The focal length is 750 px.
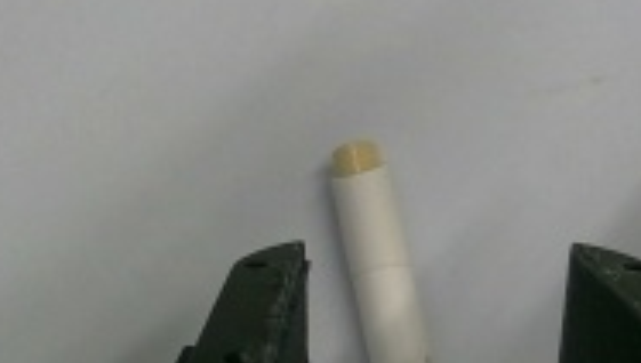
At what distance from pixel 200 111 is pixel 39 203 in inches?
1.59

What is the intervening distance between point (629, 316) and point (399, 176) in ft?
0.30

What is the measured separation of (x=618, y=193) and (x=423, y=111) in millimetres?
50

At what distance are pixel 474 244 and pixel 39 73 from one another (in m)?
0.11

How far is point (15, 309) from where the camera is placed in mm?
156

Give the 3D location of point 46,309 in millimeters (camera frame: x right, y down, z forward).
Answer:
(-57, 27, 156)

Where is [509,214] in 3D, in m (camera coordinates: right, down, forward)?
(0.043, 0.008, 0.167)

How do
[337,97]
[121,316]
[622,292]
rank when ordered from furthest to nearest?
[337,97] → [121,316] → [622,292]

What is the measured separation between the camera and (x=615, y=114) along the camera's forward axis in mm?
177

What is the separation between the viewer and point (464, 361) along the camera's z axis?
154mm

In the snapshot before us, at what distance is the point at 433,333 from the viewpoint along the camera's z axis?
0.512ft

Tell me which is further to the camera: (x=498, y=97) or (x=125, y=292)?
(x=498, y=97)

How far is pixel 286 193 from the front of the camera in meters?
0.17

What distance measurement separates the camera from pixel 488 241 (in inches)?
6.47

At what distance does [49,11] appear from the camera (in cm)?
18.4

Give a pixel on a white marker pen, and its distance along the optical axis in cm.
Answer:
(402, 357), 14.7 cm

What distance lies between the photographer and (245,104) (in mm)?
176

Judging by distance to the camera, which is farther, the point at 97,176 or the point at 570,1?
the point at 570,1
